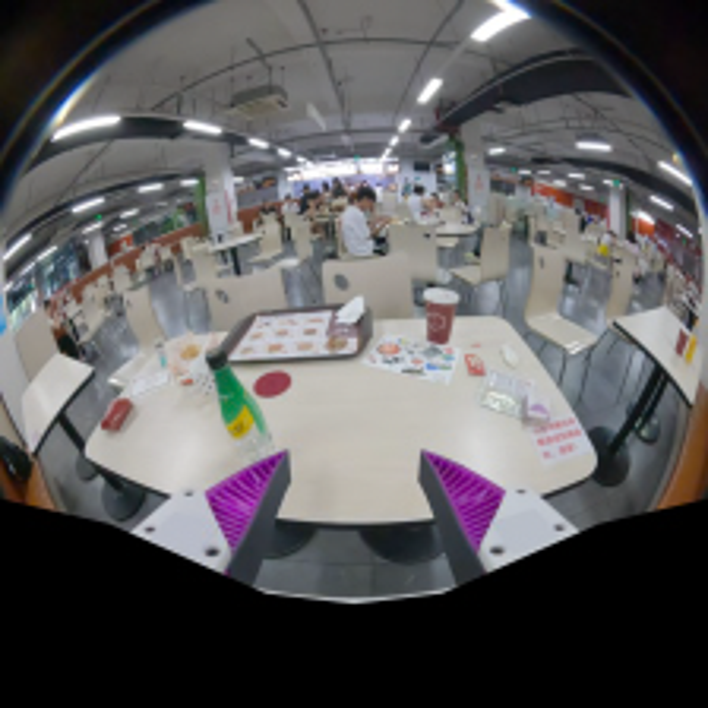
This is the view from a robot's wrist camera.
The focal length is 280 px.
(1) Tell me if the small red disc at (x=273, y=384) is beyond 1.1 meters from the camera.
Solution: No.
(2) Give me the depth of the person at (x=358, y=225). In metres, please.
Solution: 2.47
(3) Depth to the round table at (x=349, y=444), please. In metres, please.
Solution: 0.46
